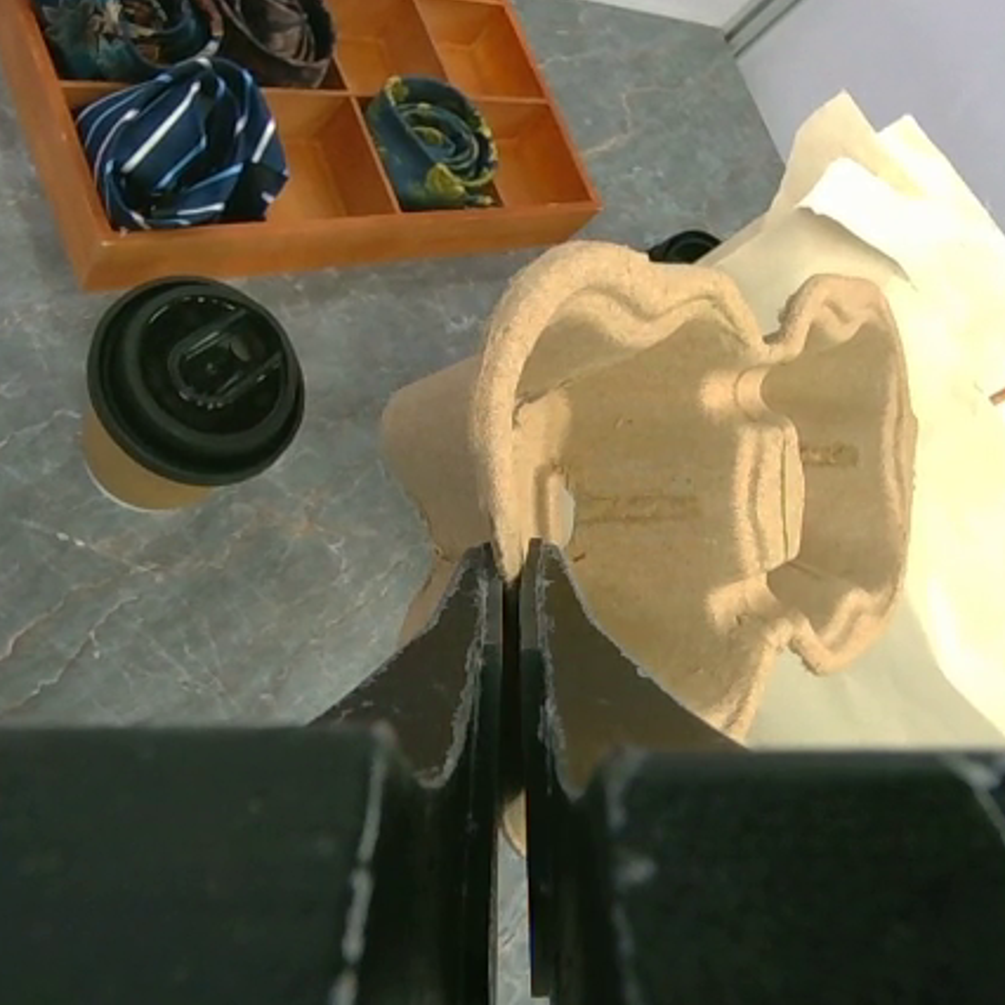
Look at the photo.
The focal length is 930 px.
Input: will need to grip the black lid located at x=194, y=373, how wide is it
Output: 8.1 cm or so.
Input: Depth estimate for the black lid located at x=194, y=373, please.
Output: The depth is 37.0 cm.
